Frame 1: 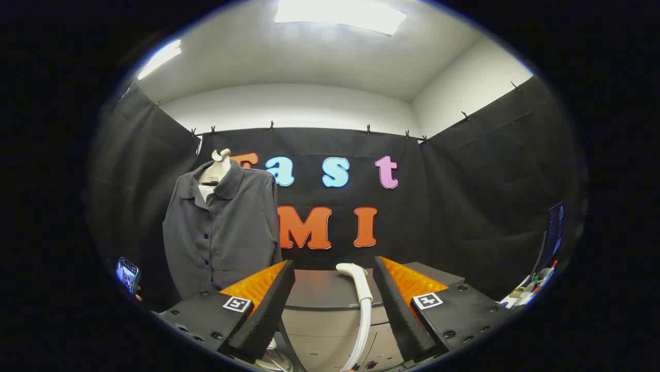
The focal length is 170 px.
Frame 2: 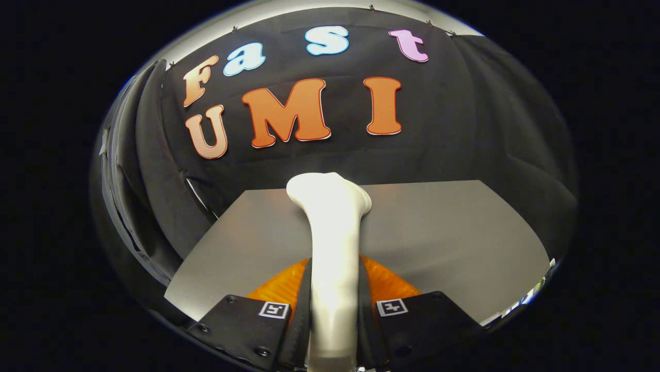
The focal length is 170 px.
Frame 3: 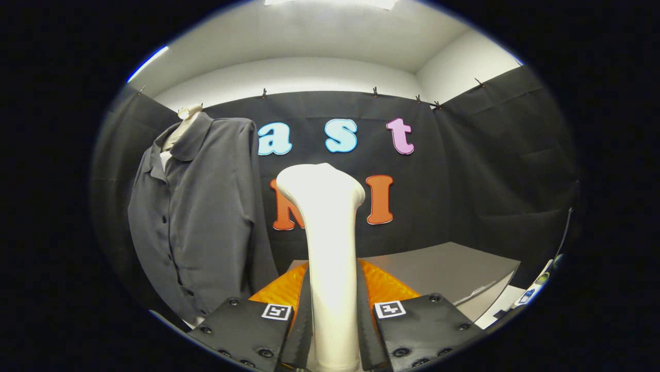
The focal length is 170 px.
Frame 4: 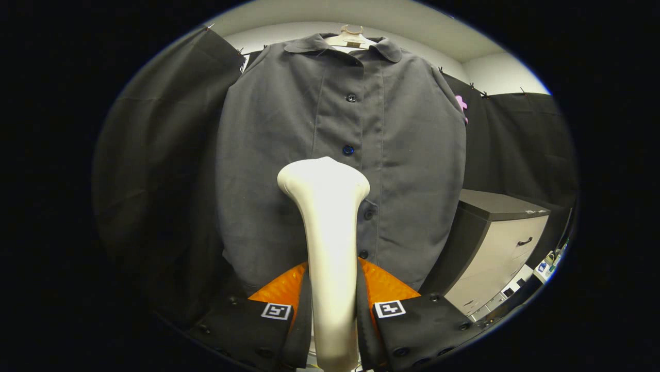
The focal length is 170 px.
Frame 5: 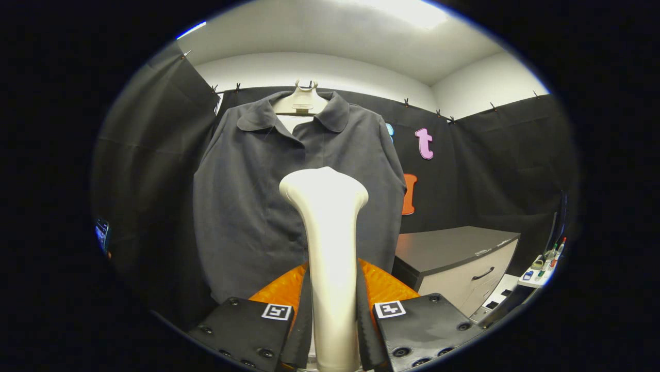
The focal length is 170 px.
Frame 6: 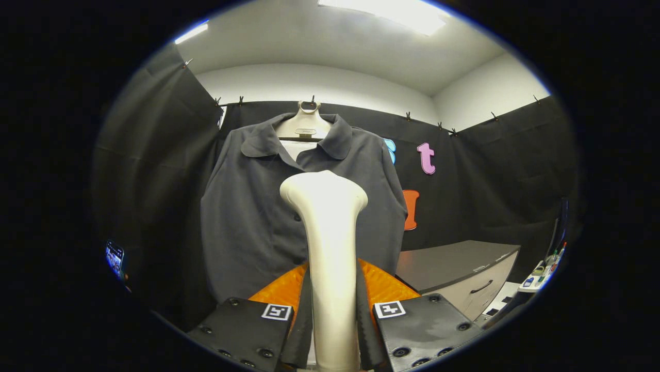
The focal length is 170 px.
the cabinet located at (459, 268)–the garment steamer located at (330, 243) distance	0.452 metres
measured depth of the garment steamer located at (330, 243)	0.116 metres
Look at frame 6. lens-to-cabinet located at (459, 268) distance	0.305 metres
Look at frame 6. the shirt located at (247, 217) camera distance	0.285 metres
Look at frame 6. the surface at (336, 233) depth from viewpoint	0.122 metres
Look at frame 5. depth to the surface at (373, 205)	0.328 metres
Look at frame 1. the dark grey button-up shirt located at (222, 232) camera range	0.405 metres
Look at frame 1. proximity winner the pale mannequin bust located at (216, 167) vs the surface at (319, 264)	The pale mannequin bust located at (216, 167)
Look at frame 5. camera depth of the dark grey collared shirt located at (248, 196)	0.280 metres
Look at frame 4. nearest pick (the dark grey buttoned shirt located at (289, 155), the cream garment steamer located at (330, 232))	The cream garment steamer
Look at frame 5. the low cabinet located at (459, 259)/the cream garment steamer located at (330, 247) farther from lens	The low cabinet
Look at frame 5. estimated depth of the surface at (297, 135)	0.322 metres
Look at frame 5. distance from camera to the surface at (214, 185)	0.252 metres
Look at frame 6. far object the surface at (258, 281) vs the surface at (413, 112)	The surface at (413, 112)
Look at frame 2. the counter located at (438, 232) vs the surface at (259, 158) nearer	The counter located at (438, 232)
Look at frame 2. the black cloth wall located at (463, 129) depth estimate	0.694 metres
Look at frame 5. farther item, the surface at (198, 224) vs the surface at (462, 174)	The surface at (462, 174)
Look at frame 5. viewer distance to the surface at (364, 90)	1.780 metres
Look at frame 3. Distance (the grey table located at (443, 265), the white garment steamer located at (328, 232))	0.379 metres
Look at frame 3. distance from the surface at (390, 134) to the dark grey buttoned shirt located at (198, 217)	1.158 metres
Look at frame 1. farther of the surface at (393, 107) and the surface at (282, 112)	The surface at (393, 107)
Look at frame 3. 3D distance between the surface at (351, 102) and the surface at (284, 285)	1.265 metres
